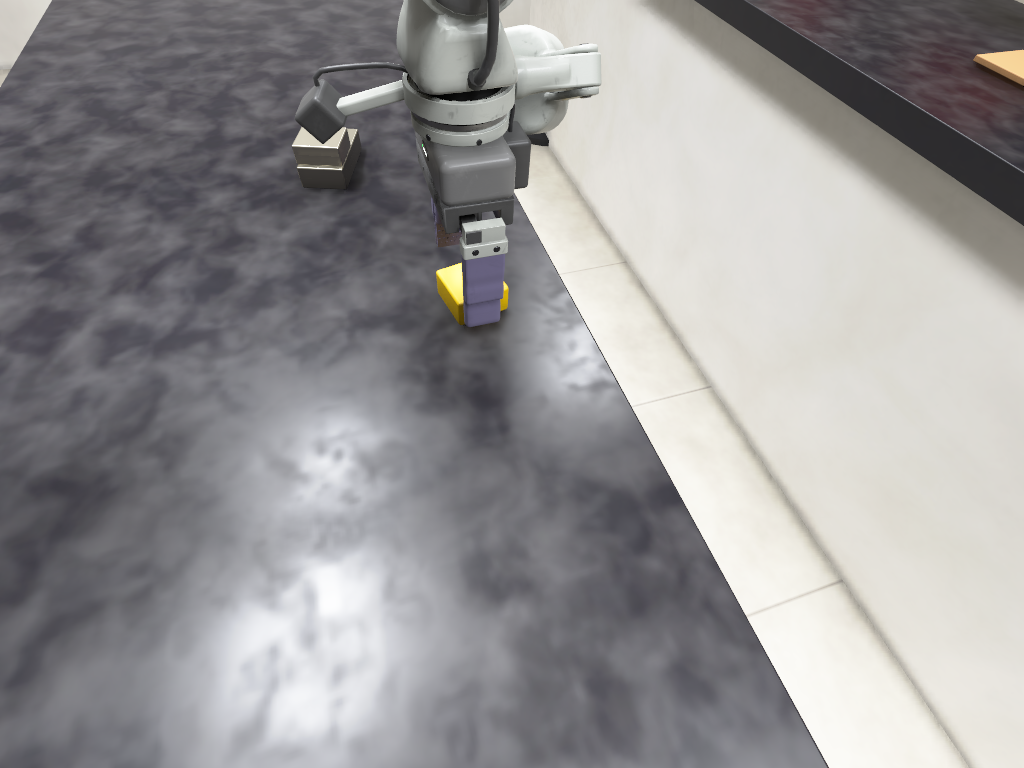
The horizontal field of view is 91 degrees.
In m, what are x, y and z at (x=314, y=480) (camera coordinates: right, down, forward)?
(-0.140, 0.069, 0.358)

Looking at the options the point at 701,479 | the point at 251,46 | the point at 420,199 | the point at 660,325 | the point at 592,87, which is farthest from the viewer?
the point at 660,325

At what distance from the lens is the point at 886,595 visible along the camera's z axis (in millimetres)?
1093

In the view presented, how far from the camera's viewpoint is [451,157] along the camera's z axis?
0.308m

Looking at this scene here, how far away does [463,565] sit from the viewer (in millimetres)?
327

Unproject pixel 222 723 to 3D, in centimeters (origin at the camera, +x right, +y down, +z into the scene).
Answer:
(-15.6, 18.3, 27.2)

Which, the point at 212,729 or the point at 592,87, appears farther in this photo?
the point at 592,87

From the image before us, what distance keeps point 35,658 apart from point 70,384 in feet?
0.678

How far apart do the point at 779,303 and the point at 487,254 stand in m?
1.082

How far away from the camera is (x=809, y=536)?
126.8 centimetres

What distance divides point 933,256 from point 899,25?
48.8cm

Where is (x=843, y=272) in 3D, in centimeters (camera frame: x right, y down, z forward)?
(67.1, -22.6, 102.0)

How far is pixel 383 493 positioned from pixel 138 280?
0.332 m

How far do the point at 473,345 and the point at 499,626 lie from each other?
0.226 meters

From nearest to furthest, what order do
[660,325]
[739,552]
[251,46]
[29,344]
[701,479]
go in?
[29,344] → [251,46] → [739,552] → [701,479] → [660,325]

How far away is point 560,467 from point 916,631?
3.729 ft

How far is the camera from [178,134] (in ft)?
2.052

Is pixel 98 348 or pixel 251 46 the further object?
pixel 251 46

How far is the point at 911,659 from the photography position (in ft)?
3.506

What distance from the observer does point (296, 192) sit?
0.563 meters

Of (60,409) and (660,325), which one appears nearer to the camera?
(60,409)

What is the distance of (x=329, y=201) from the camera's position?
0.556 meters

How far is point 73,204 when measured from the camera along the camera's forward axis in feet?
1.751
